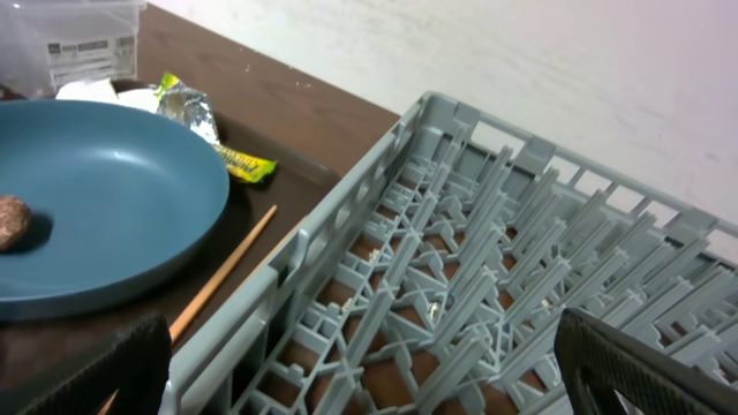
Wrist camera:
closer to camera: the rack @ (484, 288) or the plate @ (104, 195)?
rack
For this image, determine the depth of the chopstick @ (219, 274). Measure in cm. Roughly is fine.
27
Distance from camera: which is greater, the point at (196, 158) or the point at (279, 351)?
point at (196, 158)
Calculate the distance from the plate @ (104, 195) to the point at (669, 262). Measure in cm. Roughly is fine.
55
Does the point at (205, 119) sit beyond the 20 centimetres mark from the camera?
Yep.
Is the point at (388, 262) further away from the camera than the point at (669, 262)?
Nope.
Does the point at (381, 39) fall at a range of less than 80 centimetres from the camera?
Yep.
